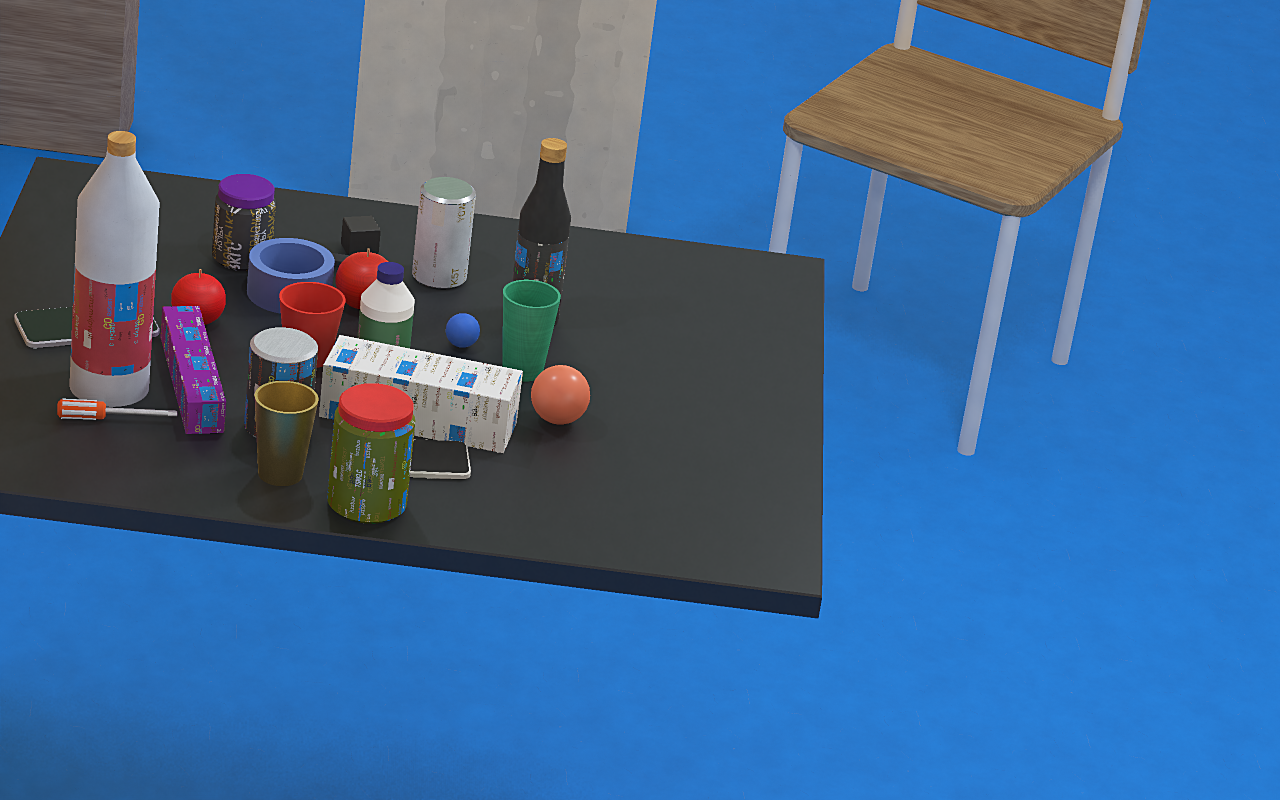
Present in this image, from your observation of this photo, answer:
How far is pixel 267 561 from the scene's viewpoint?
509.0cm

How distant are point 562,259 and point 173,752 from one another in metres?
1.009

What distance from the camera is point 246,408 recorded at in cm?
383.8

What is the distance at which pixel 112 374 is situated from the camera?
3.841m

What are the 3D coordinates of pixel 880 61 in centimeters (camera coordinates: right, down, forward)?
(39.6, -55.7, 575.1)

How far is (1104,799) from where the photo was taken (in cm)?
483.1

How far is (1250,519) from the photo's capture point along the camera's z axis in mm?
5529

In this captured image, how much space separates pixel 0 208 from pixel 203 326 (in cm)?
206.3

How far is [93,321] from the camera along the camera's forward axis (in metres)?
3.810

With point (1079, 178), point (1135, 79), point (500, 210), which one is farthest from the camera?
point (1135, 79)

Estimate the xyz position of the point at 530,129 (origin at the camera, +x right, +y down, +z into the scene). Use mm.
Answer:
(-184, -456, 5885)

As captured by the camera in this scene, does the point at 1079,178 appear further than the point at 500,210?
Yes

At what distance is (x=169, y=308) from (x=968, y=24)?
338.8cm

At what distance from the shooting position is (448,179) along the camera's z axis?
4.166 m

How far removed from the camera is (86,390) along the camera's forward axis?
3.857 meters

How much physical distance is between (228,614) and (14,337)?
107.2 cm

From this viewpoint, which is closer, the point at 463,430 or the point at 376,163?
the point at 463,430
